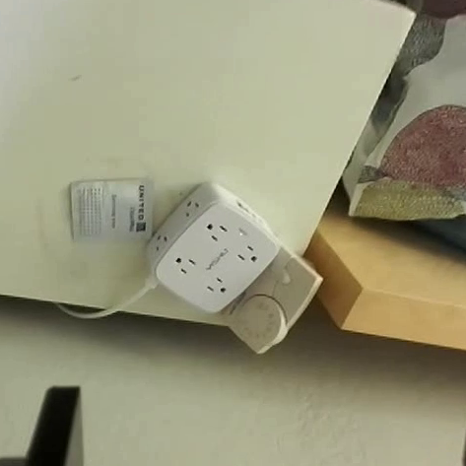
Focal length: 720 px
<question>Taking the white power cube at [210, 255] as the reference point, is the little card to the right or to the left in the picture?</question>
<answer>left</answer>
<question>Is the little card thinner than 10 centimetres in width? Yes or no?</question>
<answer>yes</answer>
